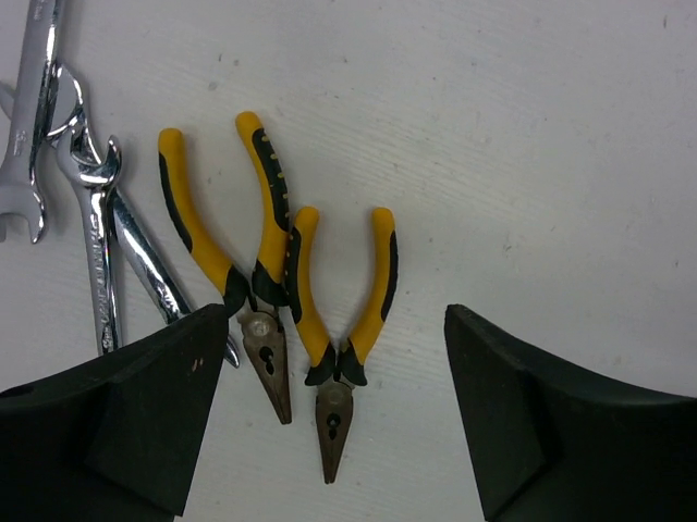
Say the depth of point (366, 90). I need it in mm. 208 mm
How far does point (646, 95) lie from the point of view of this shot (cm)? 21.6 cm
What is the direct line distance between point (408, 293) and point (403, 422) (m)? 0.077 m
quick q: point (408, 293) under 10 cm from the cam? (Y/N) N
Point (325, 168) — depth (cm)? 21.3 cm
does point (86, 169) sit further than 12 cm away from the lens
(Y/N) Y
